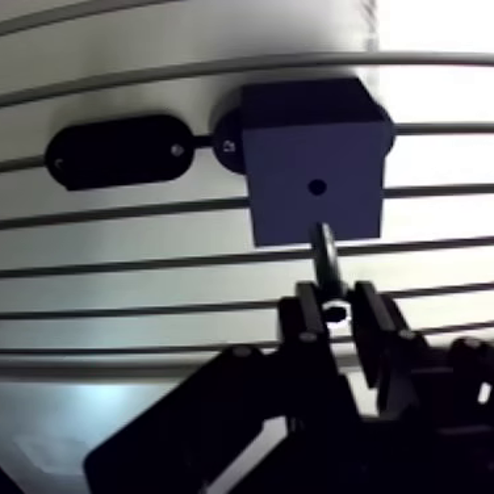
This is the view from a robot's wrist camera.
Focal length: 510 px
Question: So how far away from us is the black holder in this picture?
(A) 31.4 centimeters
(B) 17.8 centimeters
Answer: A

Question: What would you say the width of the black holder is?
(A) 0.9 centimeters
(B) 1.5 centimeters
(C) 2.6 centimeters
(D) 4.4 centimeters
Answer: D

Question: What's the distance from my viewpoint to the dark block?
(A) 15.6 centimeters
(B) 25.6 centimeters
(C) 69.0 centimeters
(D) 42.1 centimeters
Answer: B

